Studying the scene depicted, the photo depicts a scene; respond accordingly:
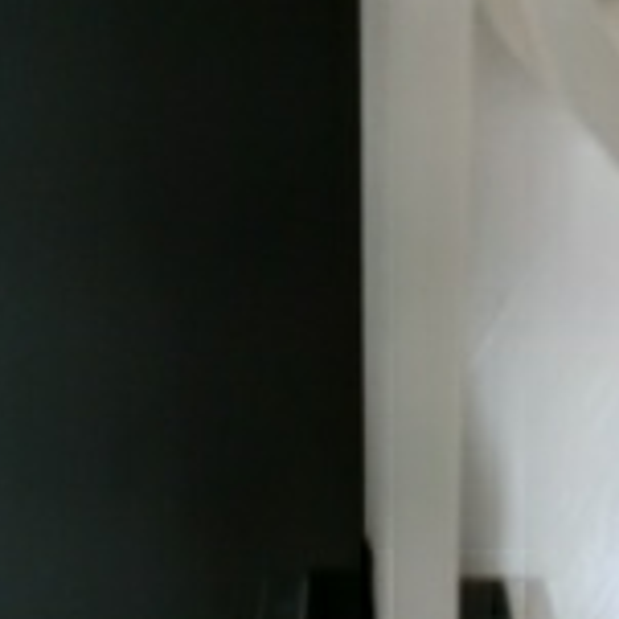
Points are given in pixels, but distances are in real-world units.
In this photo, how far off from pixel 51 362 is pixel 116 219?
2.0 centimetres

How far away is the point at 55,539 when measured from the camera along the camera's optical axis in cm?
12.5

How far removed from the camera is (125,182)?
0.11 meters

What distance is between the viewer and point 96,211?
113mm

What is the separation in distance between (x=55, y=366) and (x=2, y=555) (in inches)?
0.96

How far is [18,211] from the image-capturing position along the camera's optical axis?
0.375 ft

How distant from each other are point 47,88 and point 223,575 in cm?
5.7

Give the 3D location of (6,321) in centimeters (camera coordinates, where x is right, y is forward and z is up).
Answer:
(-5.2, 11.8, -0.1)

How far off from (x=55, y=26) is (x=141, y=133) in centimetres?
1.6

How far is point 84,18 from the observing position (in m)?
0.11

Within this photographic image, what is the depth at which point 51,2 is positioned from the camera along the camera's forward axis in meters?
0.11

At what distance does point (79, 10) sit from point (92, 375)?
0.117ft

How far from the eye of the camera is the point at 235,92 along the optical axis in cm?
10.8

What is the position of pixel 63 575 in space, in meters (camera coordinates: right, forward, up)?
(-0.046, 0.127, -0.028)

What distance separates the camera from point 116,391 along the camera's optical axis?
119mm

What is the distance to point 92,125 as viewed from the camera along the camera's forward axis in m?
0.11

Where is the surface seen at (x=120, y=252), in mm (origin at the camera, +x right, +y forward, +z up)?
(-32, 114, 6)
